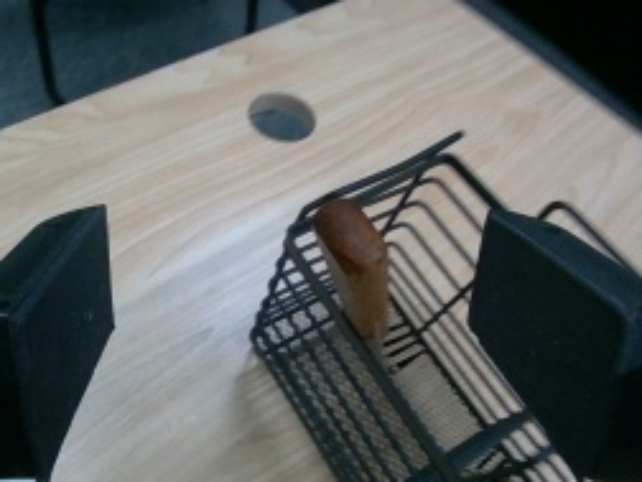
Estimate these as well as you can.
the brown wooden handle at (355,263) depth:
19 centimetres.
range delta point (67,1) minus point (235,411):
102 centimetres.
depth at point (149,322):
29 centimetres.
